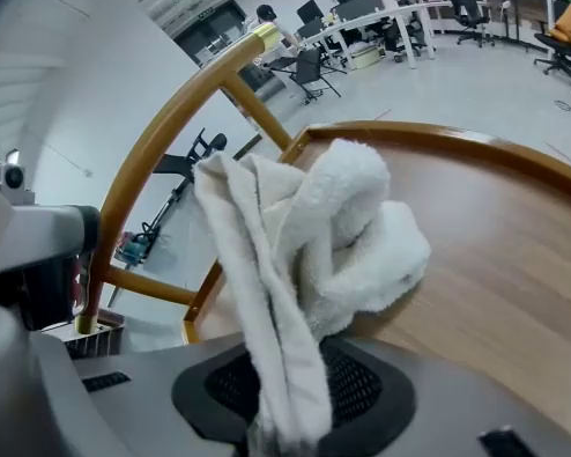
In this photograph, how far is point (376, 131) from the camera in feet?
0.431

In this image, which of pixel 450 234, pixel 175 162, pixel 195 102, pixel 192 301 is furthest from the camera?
pixel 175 162

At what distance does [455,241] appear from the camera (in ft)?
0.240

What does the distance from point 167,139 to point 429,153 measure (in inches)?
8.46

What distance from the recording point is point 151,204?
214.8cm

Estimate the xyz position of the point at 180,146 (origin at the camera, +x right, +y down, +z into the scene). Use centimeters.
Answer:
(-134.3, -106.1, 199.3)

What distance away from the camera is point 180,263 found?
1.851 m

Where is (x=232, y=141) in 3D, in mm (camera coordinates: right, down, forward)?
(-735, -1201, 2278)

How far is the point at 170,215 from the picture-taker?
2.283 meters

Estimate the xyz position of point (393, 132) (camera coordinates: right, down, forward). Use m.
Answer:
(0.087, -0.081, 0.120)

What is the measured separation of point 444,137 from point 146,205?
9.487ft

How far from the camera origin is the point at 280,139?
0.199 metres

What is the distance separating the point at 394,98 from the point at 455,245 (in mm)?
1907

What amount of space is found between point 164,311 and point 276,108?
365.8 cm

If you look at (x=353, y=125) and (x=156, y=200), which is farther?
(x=156, y=200)

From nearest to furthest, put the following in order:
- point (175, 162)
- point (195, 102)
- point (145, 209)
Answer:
point (195, 102), point (175, 162), point (145, 209)

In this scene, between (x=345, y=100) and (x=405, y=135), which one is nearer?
(x=405, y=135)

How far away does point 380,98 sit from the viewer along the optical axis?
1.350 m

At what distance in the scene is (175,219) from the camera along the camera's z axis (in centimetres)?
217.3

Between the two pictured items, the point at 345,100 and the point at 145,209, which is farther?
the point at 145,209

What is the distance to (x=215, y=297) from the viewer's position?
183 mm

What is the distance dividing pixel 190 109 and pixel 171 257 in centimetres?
233.6

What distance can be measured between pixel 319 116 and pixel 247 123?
103.0cm
